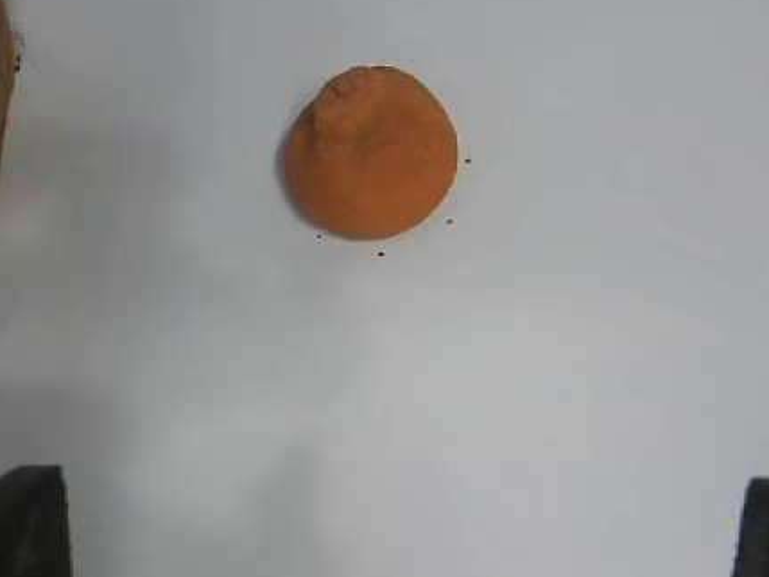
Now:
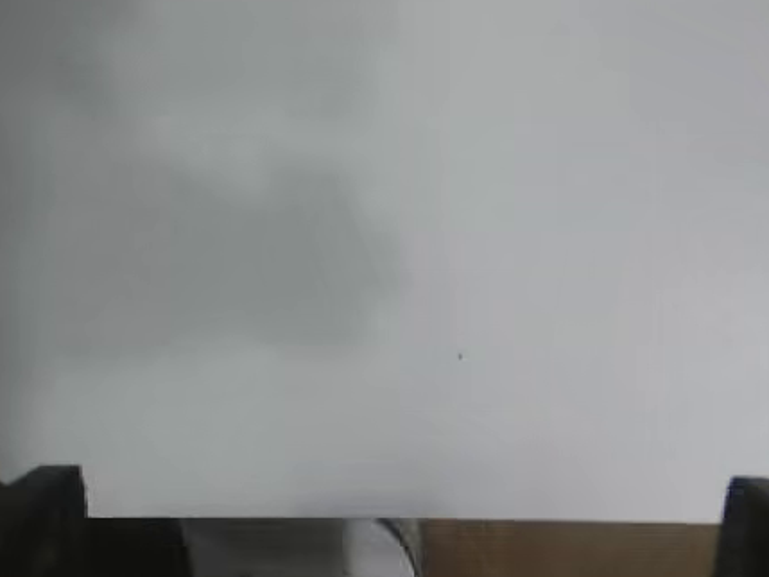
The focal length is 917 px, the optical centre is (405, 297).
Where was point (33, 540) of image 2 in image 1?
on the gripper
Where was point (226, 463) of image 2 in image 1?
out of view
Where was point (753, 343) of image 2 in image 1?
out of view
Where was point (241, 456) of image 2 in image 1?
out of view
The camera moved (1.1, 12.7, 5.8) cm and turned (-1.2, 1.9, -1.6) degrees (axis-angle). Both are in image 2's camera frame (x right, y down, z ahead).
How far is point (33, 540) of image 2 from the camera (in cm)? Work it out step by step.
Same point in image 1: it moves with the camera, so can't triangulate
Depth ≈ 10.3 cm
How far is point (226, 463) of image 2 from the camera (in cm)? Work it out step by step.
Same point in image 1: out of view, so can't triangulate
Depth ≈ 32.3 cm
